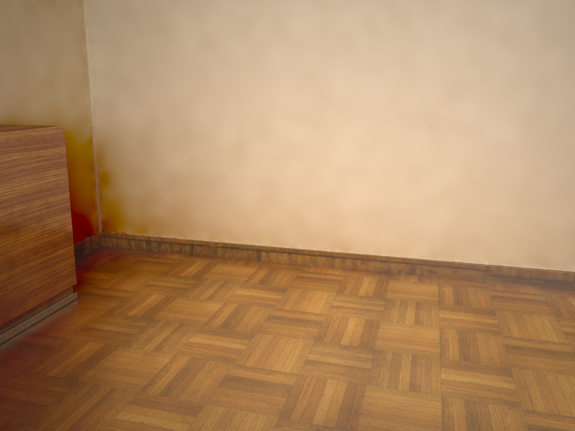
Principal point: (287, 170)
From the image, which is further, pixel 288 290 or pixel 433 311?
pixel 288 290

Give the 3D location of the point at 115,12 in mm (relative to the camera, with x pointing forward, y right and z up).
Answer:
(3116, -1078, 998)

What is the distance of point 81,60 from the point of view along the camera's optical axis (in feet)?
10.4

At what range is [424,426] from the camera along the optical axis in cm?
159

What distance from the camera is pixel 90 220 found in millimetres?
3315

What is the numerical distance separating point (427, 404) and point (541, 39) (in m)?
1.85

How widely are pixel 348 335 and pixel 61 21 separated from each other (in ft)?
8.00

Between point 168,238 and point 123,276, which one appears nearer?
point 123,276

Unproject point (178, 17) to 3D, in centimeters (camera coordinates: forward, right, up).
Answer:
(301, -66, 93)

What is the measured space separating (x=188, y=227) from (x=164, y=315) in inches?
35.9

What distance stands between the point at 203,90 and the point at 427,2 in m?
1.38

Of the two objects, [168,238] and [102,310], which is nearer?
[102,310]

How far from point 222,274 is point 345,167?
950 millimetres

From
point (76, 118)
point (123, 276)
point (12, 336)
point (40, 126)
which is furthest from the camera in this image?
point (76, 118)

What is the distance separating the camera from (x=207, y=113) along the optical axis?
10.0ft

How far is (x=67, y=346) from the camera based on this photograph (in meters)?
2.10

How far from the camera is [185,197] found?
3.19 meters

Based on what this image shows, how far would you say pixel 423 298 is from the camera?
2547 millimetres

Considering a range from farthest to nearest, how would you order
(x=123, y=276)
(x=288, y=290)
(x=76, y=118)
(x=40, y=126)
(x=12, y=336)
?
(x=76, y=118)
(x=123, y=276)
(x=288, y=290)
(x=40, y=126)
(x=12, y=336)

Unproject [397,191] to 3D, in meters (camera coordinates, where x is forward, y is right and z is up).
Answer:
(2.81, 0.63, -0.12)

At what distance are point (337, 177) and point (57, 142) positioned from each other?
4.91 ft

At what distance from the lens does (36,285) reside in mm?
2287

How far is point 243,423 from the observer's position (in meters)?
1.61
